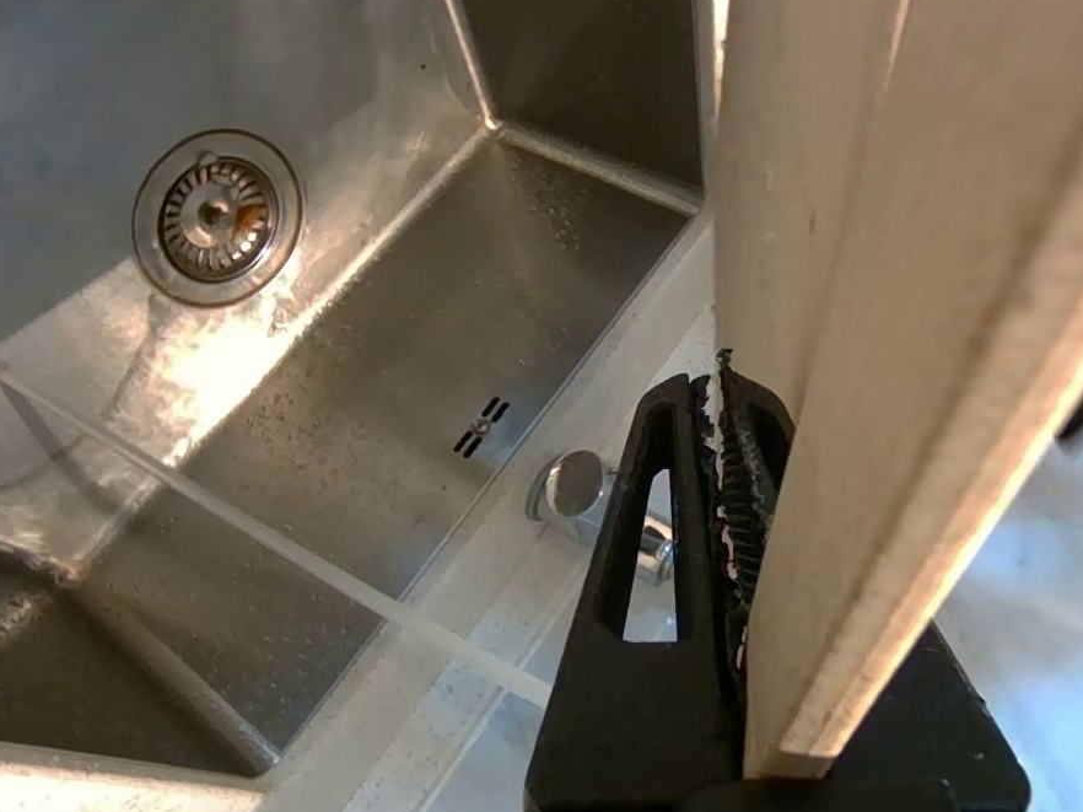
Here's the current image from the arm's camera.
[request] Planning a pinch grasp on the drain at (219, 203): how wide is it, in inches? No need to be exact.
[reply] approximately 4 inches
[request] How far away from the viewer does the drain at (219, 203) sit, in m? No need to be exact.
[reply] approximately 0.50 metres
